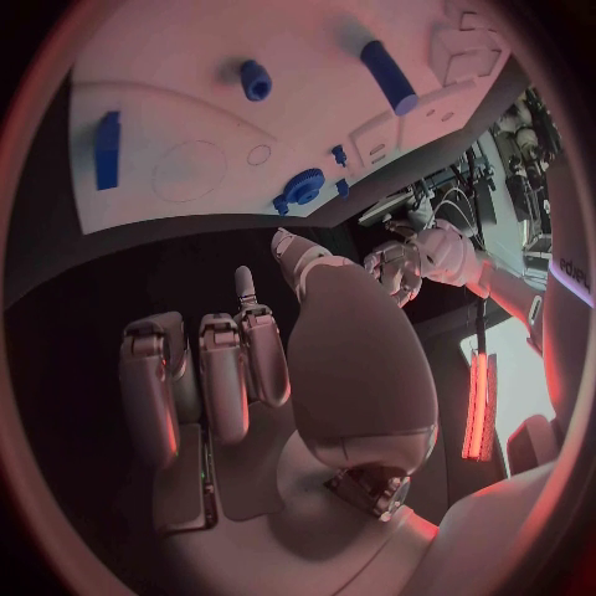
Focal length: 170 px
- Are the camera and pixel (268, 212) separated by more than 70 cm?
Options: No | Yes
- No
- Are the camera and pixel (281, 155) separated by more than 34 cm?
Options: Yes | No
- No
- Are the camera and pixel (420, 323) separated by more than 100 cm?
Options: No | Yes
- Yes
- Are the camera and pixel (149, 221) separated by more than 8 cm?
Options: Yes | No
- Yes
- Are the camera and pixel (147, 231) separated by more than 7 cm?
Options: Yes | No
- Yes
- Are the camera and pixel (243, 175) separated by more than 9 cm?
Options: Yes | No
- Yes
